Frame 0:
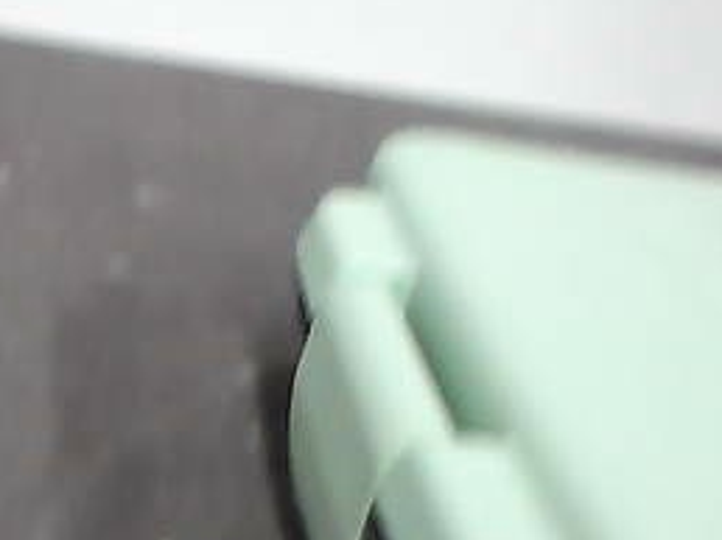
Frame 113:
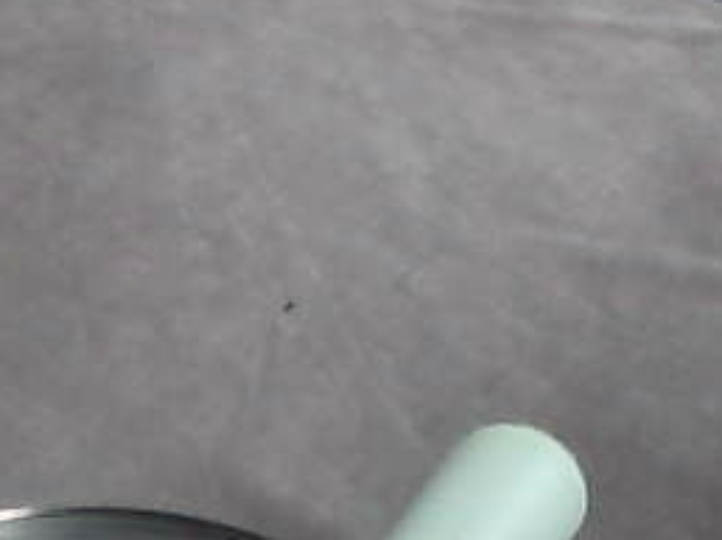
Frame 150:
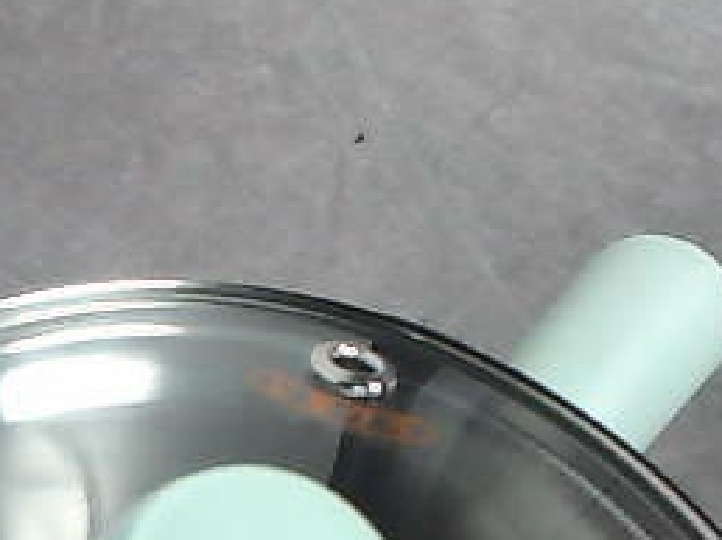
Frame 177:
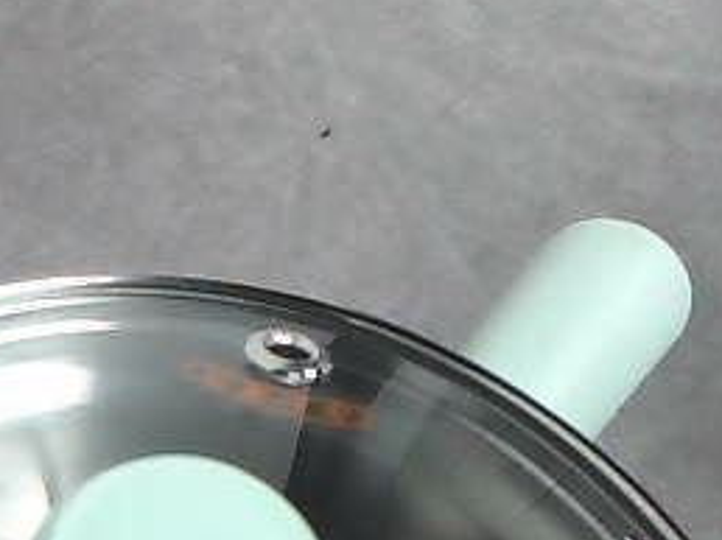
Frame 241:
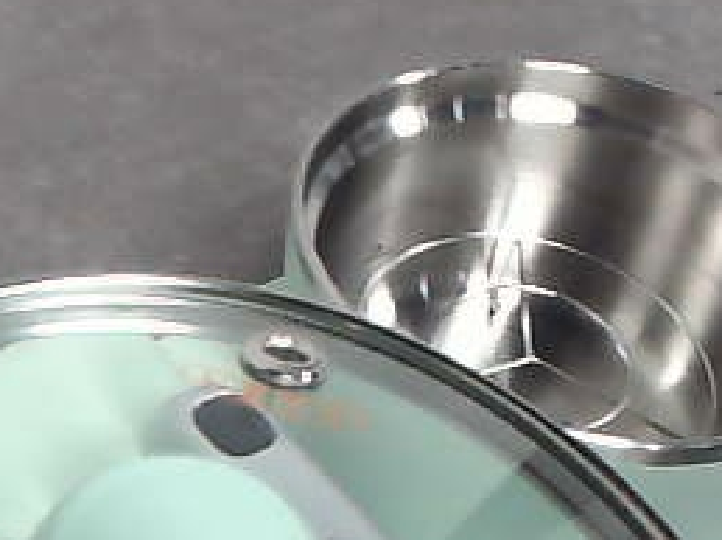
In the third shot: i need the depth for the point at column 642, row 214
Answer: 466 mm
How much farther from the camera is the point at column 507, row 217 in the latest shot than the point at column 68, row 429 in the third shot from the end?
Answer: 238 mm
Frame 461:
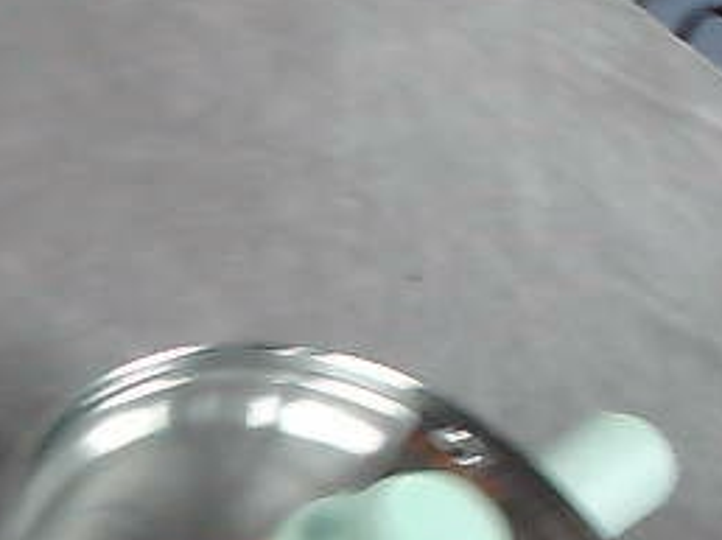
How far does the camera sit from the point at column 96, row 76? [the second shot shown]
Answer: 607 mm
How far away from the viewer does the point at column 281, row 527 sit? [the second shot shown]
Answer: 417 mm
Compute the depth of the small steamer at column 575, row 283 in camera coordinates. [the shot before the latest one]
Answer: 421 mm
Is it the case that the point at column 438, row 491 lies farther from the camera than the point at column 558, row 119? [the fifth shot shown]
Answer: no
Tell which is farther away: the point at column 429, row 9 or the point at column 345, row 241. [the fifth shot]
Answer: the point at column 429, row 9
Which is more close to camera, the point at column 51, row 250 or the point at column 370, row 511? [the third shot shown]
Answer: the point at column 370, row 511
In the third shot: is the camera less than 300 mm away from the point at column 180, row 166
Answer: no
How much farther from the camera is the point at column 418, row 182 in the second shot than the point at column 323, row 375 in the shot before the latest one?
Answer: 381 mm
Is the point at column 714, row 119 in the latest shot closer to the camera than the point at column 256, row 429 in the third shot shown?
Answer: no
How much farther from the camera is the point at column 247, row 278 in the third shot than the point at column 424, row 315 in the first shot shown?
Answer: 69 mm
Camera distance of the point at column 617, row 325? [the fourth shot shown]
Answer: 252 mm
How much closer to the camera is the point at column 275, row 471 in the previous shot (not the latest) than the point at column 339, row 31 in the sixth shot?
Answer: 537 mm
